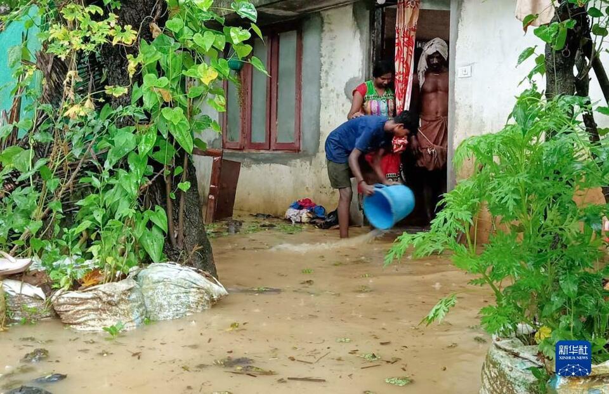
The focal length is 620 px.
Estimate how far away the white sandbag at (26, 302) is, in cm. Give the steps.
Opposite edges: (6, 311), (53, 311)
Actual span ≈ 24.9 cm
Apparent span = 53 - 6 = 47 px
Depth = focal length * actual span / apparent span = 620 * 24.9 / 47 = 328.5 cm
